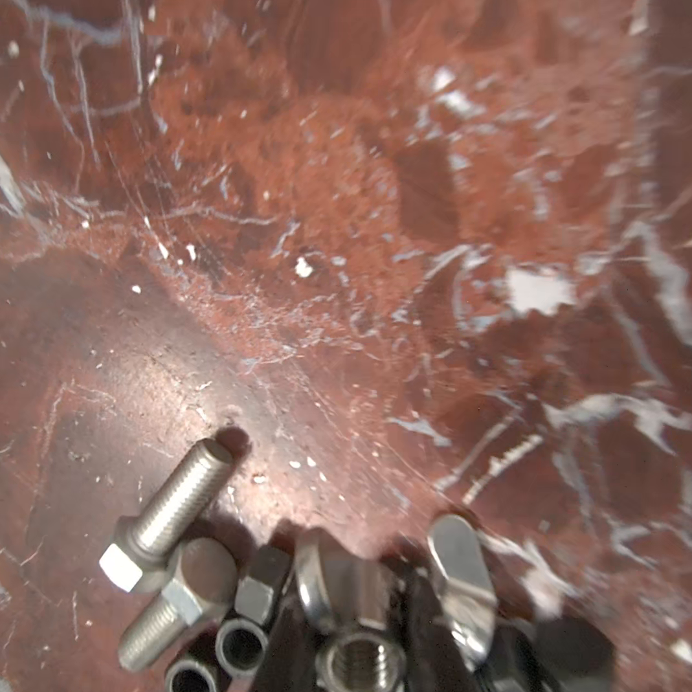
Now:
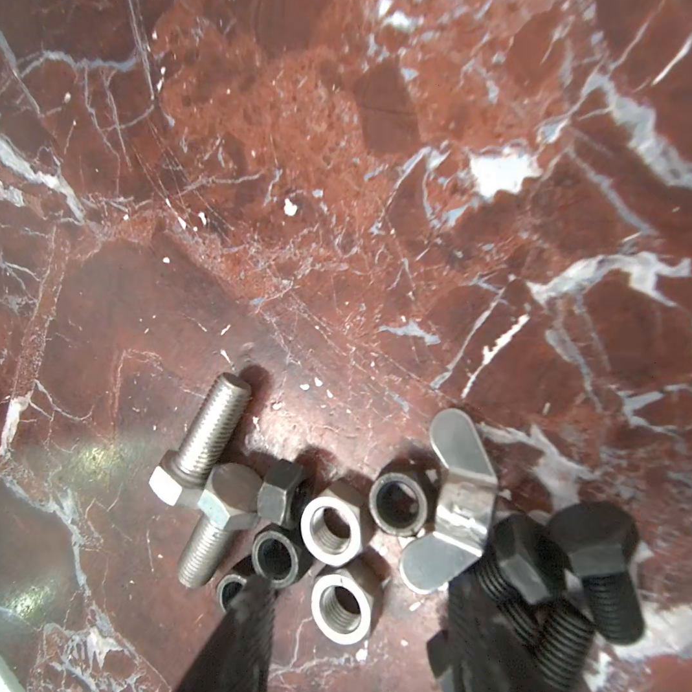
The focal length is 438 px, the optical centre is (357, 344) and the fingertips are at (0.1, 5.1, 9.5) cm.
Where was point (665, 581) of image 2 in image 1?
[622, 691]
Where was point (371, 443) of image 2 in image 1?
[362, 533]
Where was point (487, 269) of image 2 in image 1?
[508, 383]
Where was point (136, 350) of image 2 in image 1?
[82, 385]
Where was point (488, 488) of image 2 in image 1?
[487, 604]
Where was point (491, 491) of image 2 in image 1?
[489, 608]
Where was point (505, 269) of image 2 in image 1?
[526, 387]
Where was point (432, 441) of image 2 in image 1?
[430, 543]
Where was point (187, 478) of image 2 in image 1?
[146, 556]
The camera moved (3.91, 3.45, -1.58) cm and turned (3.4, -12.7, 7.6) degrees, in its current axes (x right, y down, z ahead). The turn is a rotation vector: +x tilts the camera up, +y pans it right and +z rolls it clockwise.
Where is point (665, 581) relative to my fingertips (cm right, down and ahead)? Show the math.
Match in image 1: (622, 691)
Lens distortion: small
Without the rotation = (622, 691) rotated by (-3.4, 12.7, -7.6) degrees = (862, 759)
Disparity in x = 862 − 665 = 197 px
Pixels from centre = 862 − 357 = 505 px
Depth = (focal length × move right − pixels from centre × move ahead) ÷ disparity = (438 × 3.91 − 505 × (-1.58)) ÷ 197 = (1712.58 − (-797.9)) ÷ 197 = 2510.48 ÷ 197 = 12.7 cm
Right of the camera ≈ 9.0 cm
Down from the camera ≈ 6.4 cm
From the fingertips = (right, down, depth) − fingertips = (9.0, 6.4, 12.7) − (0.1, 5.1, 9.5) = (8.9, 1.3, 3.2) cm
Between the fingers? no
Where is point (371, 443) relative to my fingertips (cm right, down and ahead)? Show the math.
Match in image 1: (362, 533)
Lens distortion: small
Without the rotation = (362, 533) rotated by (-3.4, 12.7, -7.6) degrees = (491, 563)
Disparity in x = 491 − 371 = 120 px
Pixels from centre = 491 − 357 = 134 px
Depth = (focal length × move right − pixels from centre × move ahead) ÷ disparity = (438 × 3.91 − 134 × (-1.58)) ÷ 120 = (1712.58 − (-211.72)) ÷ 120 = 1924.3 ÷ 120 = 16.0 cm
Right of the camera ≈ 0.5 cm
Down from the camera ≈ 3.4 cm
From the fingertips = (right, down, depth) − fingertips = (0.5, 3.4, 16.0) − (0.1, 5.1, 9.5) = (0.4, -1.7, 6.5) cm
Between the fingers? no
